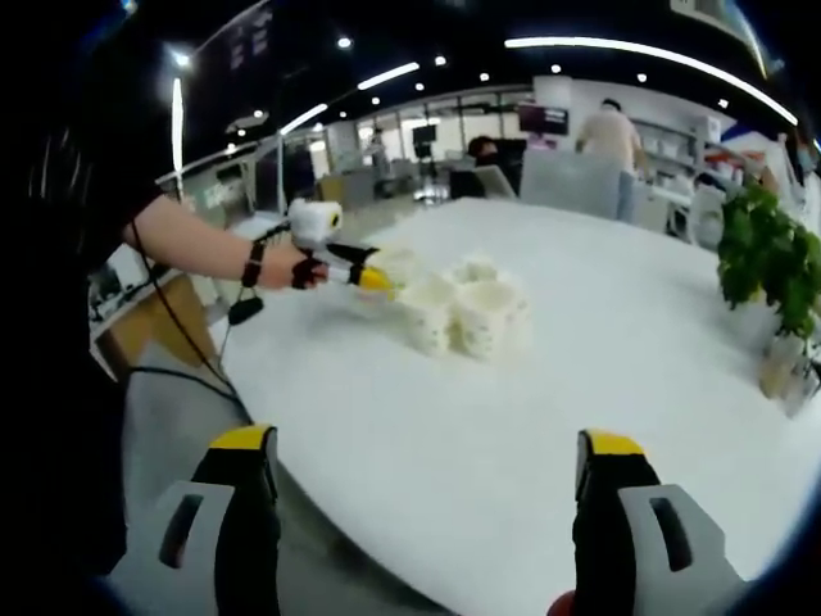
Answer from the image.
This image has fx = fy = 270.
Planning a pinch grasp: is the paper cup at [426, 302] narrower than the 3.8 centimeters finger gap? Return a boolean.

False

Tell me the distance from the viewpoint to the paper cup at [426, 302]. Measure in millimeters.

348 millimeters.

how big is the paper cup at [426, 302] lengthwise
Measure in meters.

0.102 meters.

